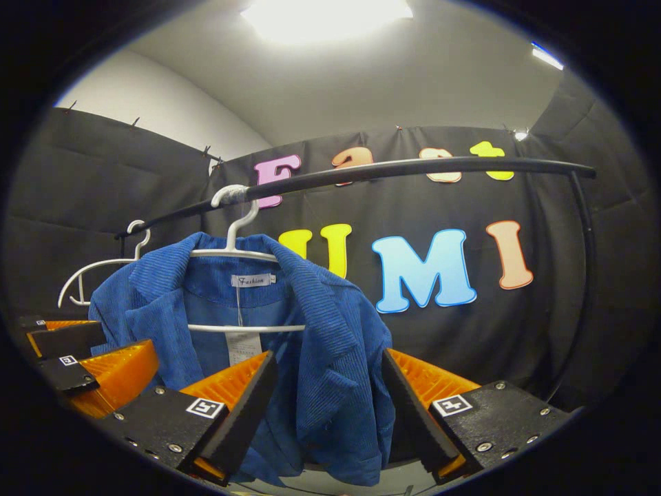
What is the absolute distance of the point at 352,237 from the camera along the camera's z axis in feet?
2.677

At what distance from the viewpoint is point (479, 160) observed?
6.25 inches

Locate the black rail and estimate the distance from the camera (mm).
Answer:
[410,167], 184 mm

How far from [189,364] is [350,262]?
0.669 metres

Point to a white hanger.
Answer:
[245,256]

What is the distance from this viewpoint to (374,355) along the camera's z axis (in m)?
0.242

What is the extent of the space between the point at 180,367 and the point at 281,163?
3.608ft

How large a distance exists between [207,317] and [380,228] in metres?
0.686

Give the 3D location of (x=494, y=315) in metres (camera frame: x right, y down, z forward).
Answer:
(0.568, 0.258, 0.570)

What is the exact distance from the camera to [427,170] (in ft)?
0.593

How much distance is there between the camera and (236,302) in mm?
235

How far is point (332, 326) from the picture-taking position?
0.198 m

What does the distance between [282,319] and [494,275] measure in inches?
28.69

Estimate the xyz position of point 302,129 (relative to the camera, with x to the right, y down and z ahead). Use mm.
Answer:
(-360, -1763, 2478)

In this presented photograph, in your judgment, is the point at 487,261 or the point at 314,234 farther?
the point at 314,234

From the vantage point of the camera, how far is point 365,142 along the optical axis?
0.974 m

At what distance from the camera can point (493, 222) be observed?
26.33 inches

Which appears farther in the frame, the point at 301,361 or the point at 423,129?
the point at 423,129

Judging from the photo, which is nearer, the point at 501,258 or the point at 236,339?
the point at 236,339
